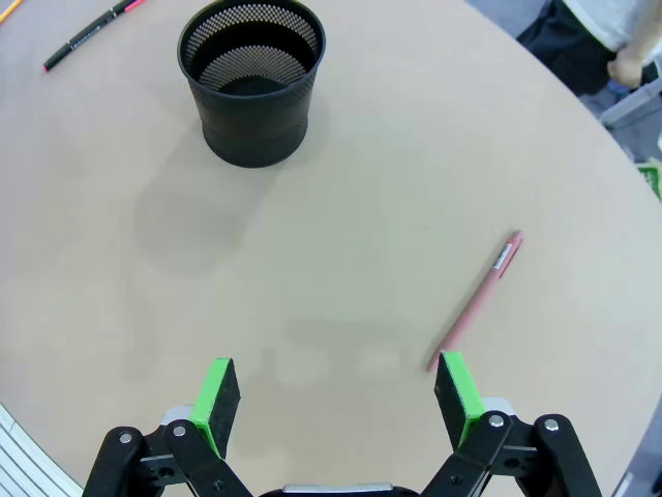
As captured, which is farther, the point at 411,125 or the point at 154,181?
the point at 411,125

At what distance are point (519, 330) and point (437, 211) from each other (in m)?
0.12

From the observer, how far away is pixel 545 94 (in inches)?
13.06

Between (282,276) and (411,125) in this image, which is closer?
(282,276)

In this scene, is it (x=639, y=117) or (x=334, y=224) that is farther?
(x=639, y=117)

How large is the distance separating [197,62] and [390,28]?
0.20m

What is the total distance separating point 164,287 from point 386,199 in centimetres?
17.7

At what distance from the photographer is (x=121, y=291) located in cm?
24.6

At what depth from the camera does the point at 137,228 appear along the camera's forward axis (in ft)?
0.83

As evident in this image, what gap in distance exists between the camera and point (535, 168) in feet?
1.03

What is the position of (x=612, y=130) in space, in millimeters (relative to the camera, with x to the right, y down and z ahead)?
(1302, -591, 1321)

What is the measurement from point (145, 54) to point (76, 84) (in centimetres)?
7.1

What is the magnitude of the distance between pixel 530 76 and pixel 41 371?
0.54 m

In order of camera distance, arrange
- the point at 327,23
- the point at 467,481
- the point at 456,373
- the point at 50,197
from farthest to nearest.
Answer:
the point at 327,23 → the point at 50,197 → the point at 456,373 → the point at 467,481

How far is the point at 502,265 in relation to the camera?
0.29 m

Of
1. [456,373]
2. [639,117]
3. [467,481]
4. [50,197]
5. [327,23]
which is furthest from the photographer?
[639,117]

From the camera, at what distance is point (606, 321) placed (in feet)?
1.00

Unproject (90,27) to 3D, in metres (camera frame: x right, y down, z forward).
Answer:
(-0.231, -0.222, 0.259)

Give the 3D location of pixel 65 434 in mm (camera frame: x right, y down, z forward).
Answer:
(-209, 138, 221)

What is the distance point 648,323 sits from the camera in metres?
0.32

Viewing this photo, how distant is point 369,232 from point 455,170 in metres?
0.10

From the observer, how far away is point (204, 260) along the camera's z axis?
0.26m

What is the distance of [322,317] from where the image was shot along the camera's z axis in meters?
0.27
